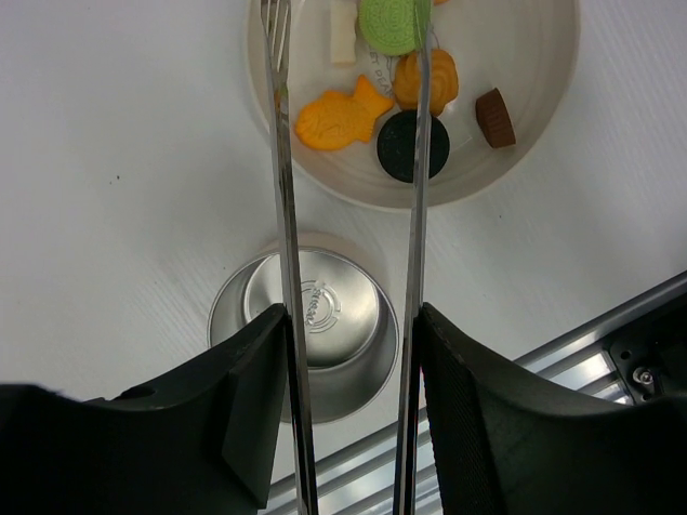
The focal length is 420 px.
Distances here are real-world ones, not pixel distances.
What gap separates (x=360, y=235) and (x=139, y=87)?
18.2 centimetres

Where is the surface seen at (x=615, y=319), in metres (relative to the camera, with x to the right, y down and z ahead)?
(0.204, 0.047, 0.311)

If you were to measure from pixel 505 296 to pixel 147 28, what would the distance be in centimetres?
30.9

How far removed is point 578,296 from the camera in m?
0.31

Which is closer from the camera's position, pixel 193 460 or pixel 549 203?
pixel 193 460

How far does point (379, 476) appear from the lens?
347mm

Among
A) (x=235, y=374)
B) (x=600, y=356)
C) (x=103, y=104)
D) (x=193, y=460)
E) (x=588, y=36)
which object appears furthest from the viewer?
(x=600, y=356)

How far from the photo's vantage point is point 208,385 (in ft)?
0.26

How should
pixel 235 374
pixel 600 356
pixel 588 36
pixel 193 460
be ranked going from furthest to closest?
1. pixel 600 356
2. pixel 588 36
3. pixel 235 374
4. pixel 193 460

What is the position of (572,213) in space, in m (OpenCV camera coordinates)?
(0.162, -0.031, 0.295)

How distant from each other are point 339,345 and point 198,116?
190 millimetres

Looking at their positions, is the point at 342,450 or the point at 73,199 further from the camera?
the point at 342,450

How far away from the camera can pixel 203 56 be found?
0.28 m

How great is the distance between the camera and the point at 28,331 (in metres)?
0.33

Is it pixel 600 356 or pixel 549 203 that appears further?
pixel 600 356

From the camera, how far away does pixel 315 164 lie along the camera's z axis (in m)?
0.28

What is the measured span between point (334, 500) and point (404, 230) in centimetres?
23.6

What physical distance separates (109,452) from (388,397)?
0.30 metres

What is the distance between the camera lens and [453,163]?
11.17 inches

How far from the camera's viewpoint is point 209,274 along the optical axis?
313 millimetres

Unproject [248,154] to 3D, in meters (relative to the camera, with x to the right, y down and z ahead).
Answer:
(-0.066, -0.071, 0.293)

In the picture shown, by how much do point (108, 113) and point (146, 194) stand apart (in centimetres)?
5.9

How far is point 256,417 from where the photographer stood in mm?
102
